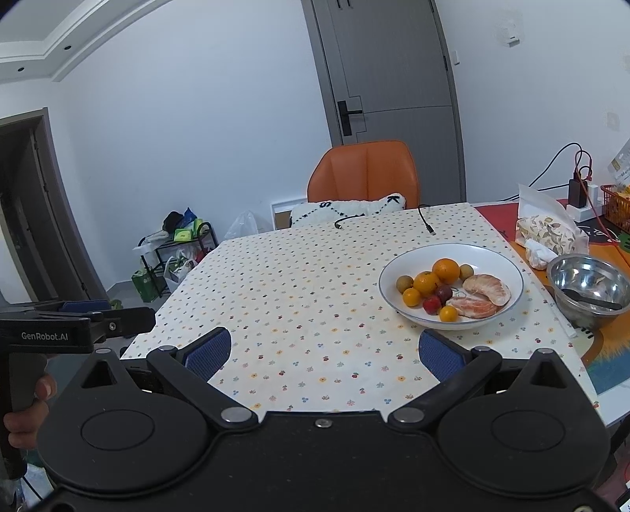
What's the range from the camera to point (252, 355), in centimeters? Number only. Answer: 37.9
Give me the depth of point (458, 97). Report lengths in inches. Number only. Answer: 62.2
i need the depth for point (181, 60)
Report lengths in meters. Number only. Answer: 1.586
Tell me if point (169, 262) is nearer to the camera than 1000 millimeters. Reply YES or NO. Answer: NO
